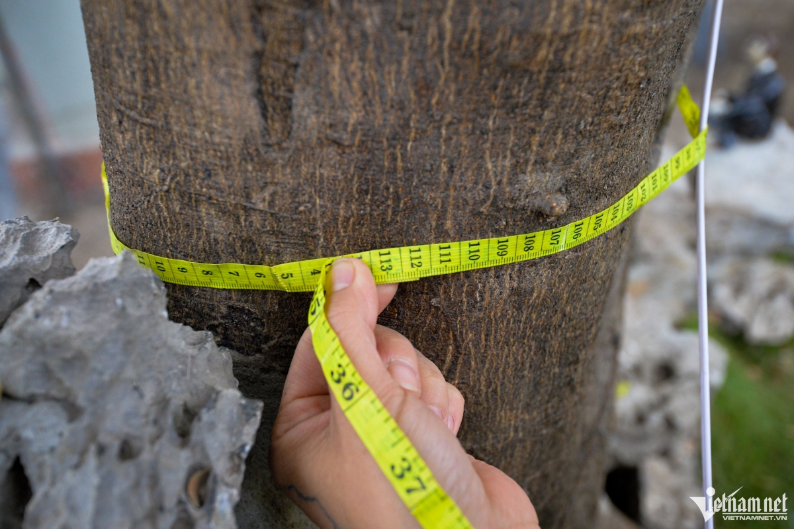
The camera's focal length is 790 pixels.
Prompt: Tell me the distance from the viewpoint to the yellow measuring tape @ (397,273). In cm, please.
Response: 27.9

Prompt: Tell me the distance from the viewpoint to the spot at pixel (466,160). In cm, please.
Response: 26.2

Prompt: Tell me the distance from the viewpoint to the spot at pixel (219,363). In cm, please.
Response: 26.8

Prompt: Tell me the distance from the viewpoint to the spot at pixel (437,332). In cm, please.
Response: 29.8

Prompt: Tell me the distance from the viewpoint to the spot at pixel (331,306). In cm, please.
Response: 26.6

